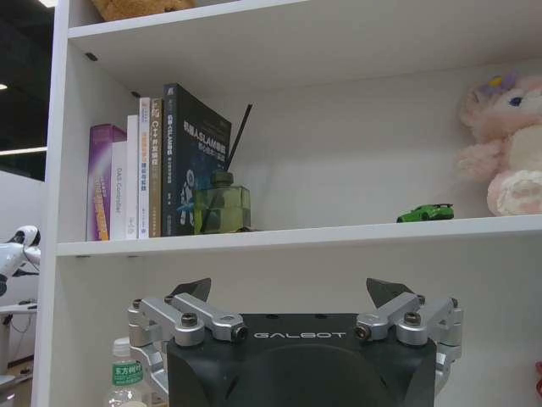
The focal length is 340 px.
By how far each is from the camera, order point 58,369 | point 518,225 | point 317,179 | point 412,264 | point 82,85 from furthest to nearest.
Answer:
point 317,179 → point 412,264 → point 82,85 → point 58,369 → point 518,225

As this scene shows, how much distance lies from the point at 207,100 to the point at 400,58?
40.3 centimetres

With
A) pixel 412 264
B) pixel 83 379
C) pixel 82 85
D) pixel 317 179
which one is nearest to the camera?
pixel 83 379

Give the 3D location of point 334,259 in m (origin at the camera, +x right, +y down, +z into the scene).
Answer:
(0.124, 0.101, 0.642)

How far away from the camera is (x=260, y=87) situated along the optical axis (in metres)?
0.703

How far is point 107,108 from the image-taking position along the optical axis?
24.54 inches

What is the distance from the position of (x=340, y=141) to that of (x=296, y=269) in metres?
0.272

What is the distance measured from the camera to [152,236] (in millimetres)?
513

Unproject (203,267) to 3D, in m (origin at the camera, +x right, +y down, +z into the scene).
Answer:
(-0.137, 0.124, 0.682)

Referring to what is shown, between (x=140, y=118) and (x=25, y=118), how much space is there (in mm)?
5961

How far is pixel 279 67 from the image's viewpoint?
24.85 inches

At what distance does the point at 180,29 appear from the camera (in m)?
0.518

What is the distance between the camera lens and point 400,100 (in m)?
0.665

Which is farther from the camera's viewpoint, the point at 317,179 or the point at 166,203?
the point at 317,179

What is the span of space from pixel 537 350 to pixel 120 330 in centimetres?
73.7

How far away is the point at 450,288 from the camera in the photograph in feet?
1.975

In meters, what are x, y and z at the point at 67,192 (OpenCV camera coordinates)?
(-0.313, -0.023, 0.510)

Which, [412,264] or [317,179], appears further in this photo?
[317,179]

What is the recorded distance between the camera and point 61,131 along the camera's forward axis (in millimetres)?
507

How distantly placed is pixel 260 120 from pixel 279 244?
0.366m

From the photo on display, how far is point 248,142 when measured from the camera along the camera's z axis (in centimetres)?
71.1

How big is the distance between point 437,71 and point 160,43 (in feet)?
1.735

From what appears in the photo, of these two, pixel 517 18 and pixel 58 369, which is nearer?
pixel 58 369
